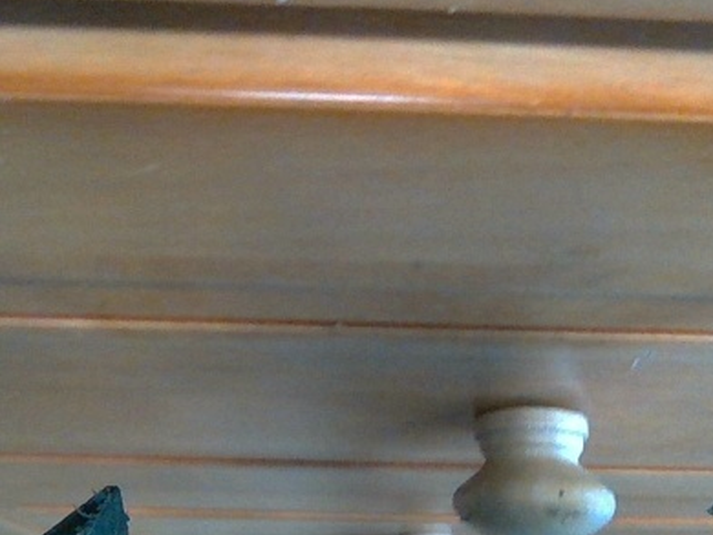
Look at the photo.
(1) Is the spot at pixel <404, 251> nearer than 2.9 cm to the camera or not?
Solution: No
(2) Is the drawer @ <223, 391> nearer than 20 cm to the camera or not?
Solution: Yes
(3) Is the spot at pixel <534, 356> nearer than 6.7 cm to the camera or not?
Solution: No
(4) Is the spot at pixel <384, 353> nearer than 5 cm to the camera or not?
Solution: No
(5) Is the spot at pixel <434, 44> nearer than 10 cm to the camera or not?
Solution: Yes
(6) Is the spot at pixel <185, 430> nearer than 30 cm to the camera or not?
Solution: Yes
